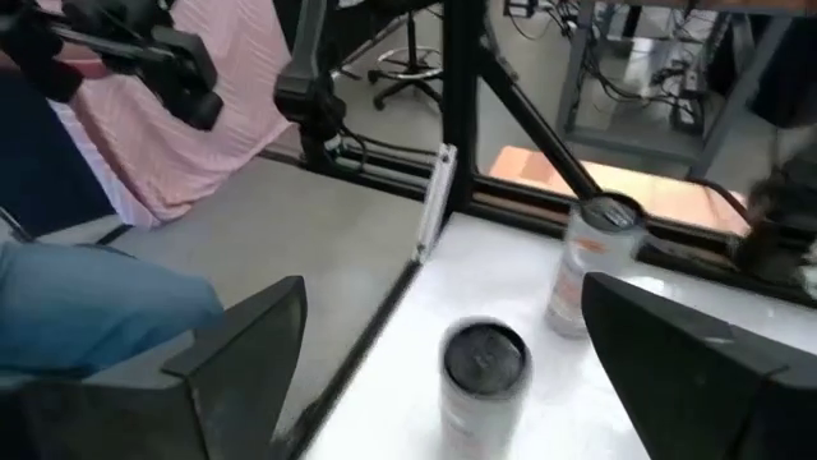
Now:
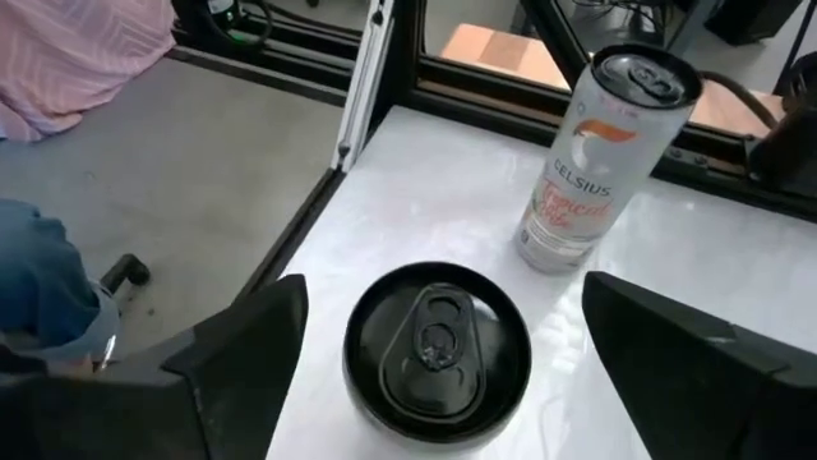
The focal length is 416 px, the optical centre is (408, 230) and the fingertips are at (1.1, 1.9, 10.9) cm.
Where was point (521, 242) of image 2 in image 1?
[549, 314]
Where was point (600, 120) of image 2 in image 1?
[585, 240]
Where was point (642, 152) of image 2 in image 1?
[615, 260]
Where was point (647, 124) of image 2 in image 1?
[614, 243]
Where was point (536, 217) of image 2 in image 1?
[557, 297]
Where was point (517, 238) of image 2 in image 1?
[547, 311]
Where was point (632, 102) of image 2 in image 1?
[603, 230]
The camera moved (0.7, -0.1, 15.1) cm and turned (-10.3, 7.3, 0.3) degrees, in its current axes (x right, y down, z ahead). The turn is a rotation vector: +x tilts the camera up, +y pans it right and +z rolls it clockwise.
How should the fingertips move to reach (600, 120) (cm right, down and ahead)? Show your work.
Same point in image 1: (585, 240)
Lens distortion: small
Without the rotation = (585, 240) rotated by (10.3, -7.3, -0.3) degrees = (527, 165)
Shift in x = 527 − 600 = -73 px
Pixels from centre = 527 − 408 = 119 px
Depth = (focal length × move right − pixels from centre × move ahead) ÷ shift = (416 × 0.7 − 119 × 15.1) ÷ (-73) = (291.2 − 1796.9) ÷ (-73) = -1505.7 ÷ (-73) = 20.6 cm
Right of the camera = (x − centre x) × depth ÷ focal length = (600 − 408) × 20.6 ÷ 416 = 9.5 cm
Down from the camera = (y − centre y) × depth ÷ focal length = (120 − 230) × 20.6 ÷ 416 = -5.4 cm
Offset = (right, down, depth) − fingertips = (9.5, -5.4, 20.6) − (1.1, 1.9, 10.9) = (8.4, -7.3, 9.7) cm
Between the fingers? no
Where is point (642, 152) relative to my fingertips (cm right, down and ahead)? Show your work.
Same point in image 1: (615, 260)
Lens distortion: small
Without the rotation = (615, 260) rotated by (10.3, -7.3, -0.3) degrees = (553, 184)
Shift in x = 553 − 642 = -89 px
Pixels from centre = 553 − 408 = 145 px
Depth = (focal length × move right − pixels from centre × move ahead) ÷ shift = (416 × 0.7 − 145 × 15.1) ÷ (-89) = (291.2 − 2189.5) ÷ (-89) = -1898.3 ÷ (-89) = 21.3 cm
Right of the camera = (x − centre x) × depth ÷ focal length = (642 − 408) × 21.3 ÷ 416 = 12.0 cm
Down from the camera = (y − centre y) × depth ÷ focal length = (152 − 230) × 21.3 ÷ 416 = -4.0 cm
Offset = (right, down, depth) − fingertips = (12.0, -4.0, 21.3) − (1.1, 1.9, 10.9) = (10.9, -5.9, 10.4) cm
Between the fingers? no
